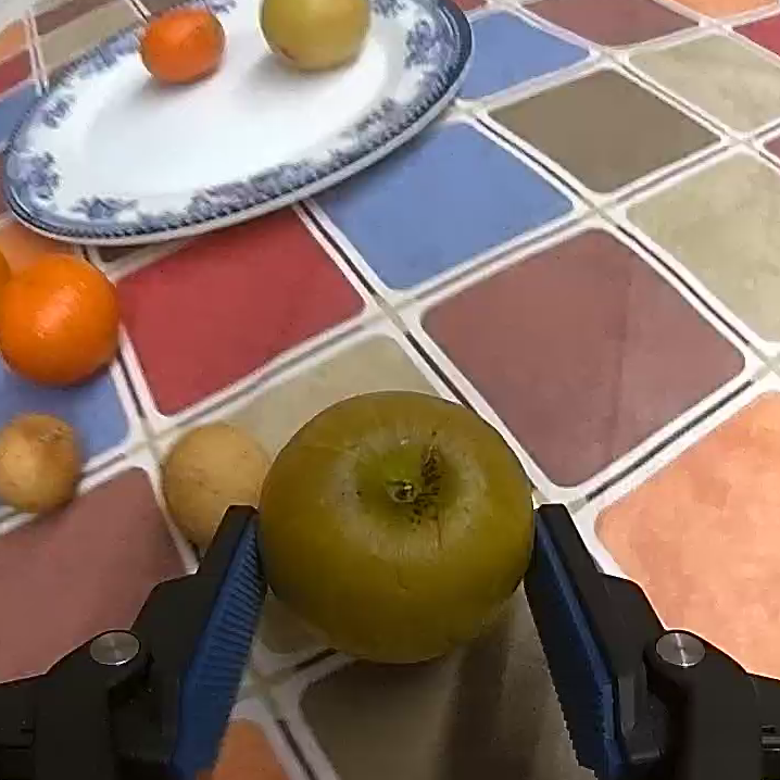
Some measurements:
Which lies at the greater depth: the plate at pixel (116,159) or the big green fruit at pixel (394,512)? the plate
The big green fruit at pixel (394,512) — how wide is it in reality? 0.045 meters
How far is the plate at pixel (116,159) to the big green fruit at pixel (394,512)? 0.219 meters
